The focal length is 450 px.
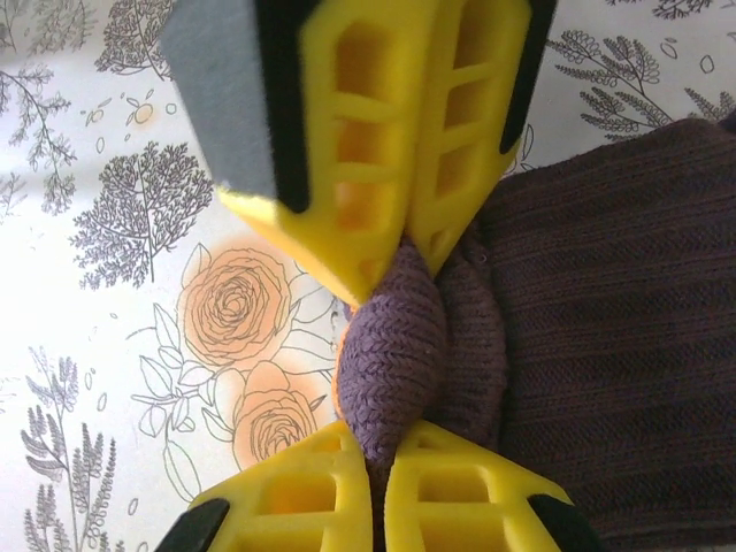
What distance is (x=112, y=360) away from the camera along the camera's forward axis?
14.7cm

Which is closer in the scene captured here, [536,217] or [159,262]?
[536,217]

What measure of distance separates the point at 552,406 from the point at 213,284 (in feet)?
0.345

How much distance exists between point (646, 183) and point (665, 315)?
0.031 meters

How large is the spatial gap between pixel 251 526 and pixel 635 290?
8.6cm

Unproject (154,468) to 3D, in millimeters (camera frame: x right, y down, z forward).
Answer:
(-63, 56, 130)

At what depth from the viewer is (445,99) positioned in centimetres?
7.3

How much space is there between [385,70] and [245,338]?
0.307 feet

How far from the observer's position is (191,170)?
0.163m

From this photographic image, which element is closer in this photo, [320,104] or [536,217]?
[320,104]

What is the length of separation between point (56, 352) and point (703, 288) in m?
0.191

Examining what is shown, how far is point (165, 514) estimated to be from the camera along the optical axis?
0.124 m

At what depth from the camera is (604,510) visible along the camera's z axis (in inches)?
3.37

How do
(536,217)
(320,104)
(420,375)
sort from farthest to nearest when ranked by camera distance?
(536,217) > (420,375) > (320,104)

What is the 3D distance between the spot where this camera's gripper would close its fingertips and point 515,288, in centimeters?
4.6

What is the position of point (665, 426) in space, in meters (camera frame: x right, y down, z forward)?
(0.057, 0.029, 0.087)

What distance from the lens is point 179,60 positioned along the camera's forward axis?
0.081m

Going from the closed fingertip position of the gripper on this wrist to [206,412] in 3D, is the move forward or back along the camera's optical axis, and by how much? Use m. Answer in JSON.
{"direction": "forward", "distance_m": 0.037}

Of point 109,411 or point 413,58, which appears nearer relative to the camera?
point 413,58

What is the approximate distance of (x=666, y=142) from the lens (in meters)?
0.104

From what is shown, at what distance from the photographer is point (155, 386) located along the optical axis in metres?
0.138

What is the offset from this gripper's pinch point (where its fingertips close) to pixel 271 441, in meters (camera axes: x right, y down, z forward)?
(-0.028, 0.009, 0.029)

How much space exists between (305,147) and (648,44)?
0.385ft

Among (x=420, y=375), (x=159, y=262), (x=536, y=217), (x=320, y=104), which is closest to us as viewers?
(x=320, y=104)

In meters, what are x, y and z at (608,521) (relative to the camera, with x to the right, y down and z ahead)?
(0.046, 0.047, 0.086)

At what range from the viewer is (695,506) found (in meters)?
0.083

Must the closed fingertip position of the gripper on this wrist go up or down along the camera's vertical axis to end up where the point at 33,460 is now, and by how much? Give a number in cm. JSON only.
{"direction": "down", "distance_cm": 2.4}
